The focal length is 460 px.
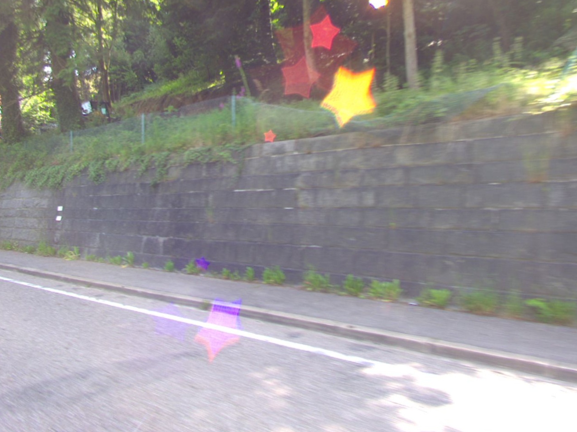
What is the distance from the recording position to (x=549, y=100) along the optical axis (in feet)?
19.5

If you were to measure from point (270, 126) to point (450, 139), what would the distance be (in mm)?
3384

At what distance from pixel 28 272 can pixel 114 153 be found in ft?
11.2

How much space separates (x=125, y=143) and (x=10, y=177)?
558 cm

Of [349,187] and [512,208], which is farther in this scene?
[349,187]

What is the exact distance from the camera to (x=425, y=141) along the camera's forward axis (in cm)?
653

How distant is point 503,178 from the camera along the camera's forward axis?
600 cm

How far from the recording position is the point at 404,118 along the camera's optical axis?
22.6 feet

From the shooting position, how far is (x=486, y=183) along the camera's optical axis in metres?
6.08

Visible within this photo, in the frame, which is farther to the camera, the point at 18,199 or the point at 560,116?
the point at 18,199

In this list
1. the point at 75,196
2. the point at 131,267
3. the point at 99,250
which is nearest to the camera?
the point at 131,267

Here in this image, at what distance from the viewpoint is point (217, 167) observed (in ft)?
28.7

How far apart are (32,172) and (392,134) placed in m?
11.8

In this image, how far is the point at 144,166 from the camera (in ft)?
32.6

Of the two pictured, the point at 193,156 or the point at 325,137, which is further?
the point at 193,156

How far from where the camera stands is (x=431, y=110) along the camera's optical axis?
6621mm

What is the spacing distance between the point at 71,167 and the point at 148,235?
4.16m

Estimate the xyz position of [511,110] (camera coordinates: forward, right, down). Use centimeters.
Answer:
(610, 279, -130)

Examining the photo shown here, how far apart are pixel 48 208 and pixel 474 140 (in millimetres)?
11120

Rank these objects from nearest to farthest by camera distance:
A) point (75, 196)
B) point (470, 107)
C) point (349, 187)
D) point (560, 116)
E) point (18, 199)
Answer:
1. point (560, 116)
2. point (470, 107)
3. point (349, 187)
4. point (75, 196)
5. point (18, 199)

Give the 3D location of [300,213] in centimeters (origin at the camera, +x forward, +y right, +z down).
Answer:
(752, 17, -4)

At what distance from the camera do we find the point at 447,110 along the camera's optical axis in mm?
6469

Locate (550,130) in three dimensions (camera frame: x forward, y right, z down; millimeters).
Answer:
(5796, 3080, -997)
